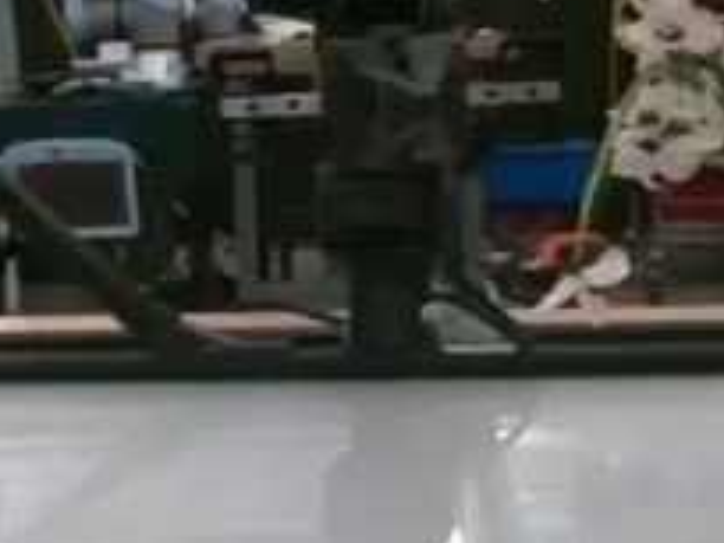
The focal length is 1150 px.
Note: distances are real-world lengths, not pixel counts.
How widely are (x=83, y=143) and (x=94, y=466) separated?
2203mm

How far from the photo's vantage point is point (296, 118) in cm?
59.7

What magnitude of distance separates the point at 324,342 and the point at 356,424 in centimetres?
11.6

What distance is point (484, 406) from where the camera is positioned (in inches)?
27.65

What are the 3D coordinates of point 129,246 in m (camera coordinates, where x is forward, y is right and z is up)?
(2.763, -0.555, 0.054)

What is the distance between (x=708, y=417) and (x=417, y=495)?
206 mm

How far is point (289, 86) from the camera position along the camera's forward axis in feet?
1.989

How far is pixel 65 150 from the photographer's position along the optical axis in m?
2.716

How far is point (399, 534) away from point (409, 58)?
225mm

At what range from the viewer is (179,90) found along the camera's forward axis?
2756mm

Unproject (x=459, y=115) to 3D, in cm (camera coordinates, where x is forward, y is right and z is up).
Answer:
(56.8, 4.7, 7.4)

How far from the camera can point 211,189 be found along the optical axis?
2.830 m

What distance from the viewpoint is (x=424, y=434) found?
2.152 feet

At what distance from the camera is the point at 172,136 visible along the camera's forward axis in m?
2.753

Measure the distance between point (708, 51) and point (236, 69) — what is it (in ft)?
0.935

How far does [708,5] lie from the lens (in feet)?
1.272

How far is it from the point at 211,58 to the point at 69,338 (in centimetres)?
27.7

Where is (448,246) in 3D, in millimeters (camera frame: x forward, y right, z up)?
(757, 56, 15)
